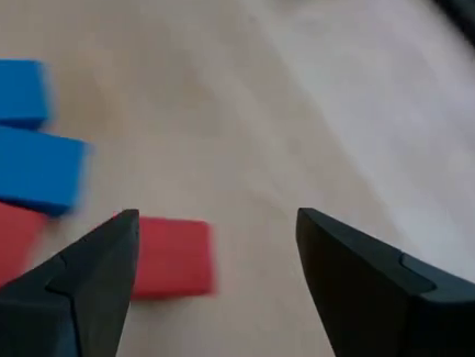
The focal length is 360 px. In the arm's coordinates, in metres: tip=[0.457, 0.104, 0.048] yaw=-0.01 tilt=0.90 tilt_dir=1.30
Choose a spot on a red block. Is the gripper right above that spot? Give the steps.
Red block: pixel (174, 257)
Going straight down, the gripper lands at: (183, 251)
Gap right in the image ≈ -0.003 m
Gap up in the image ≈ -0.002 m
Image right, in the arm's axes = (cos(yaw), sin(yaw)) = (cos(-0.01), sin(-0.01)) = (1.000, -0.010)
Image up, in the arm's axes = (-sin(yaw), cos(yaw)) = (0.010, 1.000)
Move = gap right × image right + gap up × image up = -0.003 × (1.000, -0.010) + (-0.002) × (0.010, 1.000) = (-0.003, -0.002) m
New position = tip + move = (0.457, 0.104) + (-0.003, -0.002) = (0.454, 0.102) m
Length of the move = √((-0.003)² + (-0.002)²) = 0.004 m
Lined up (within 0.02 m)? 0.004 < 0.02, so yes
